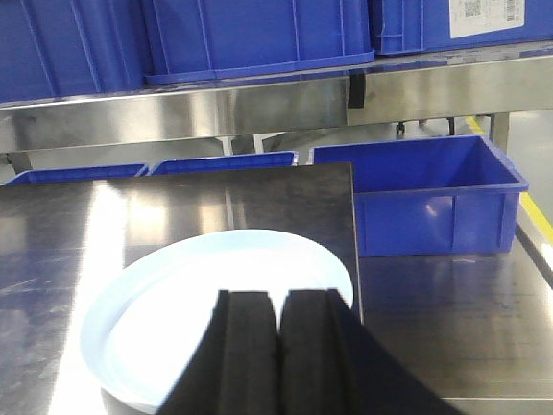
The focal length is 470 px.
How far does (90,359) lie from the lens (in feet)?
0.990

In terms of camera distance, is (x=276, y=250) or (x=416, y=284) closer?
(x=276, y=250)

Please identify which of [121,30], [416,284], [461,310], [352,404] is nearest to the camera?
[352,404]

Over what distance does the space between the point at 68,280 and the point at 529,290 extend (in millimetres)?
874

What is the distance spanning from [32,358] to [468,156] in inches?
44.70

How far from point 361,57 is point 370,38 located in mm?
47

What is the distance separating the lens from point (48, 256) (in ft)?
1.538

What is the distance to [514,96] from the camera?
0.524m

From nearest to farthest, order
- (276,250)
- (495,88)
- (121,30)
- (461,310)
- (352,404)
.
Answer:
1. (352,404)
2. (276,250)
3. (495,88)
4. (121,30)
5. (461,310)

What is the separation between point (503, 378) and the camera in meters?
0.780

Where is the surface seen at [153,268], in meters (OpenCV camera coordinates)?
(-0.101, 0.050, 0.394)

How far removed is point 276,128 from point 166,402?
1.681ft

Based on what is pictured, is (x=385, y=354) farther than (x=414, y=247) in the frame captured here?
No

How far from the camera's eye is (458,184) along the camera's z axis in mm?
1273

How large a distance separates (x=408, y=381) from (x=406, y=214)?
1.038 metres

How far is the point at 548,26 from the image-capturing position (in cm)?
67.3

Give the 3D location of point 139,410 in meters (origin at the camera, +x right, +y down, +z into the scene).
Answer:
(-0.075, 0.112, 0.269)

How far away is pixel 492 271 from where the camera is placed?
1038 millimetres

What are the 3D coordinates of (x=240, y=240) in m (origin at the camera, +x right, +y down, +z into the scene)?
(-0.031, 0.028, 0.410)

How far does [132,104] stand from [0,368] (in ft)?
1.144

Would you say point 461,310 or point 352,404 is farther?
point 461,310

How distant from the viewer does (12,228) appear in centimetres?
54.4

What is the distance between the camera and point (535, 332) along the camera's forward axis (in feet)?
2.822
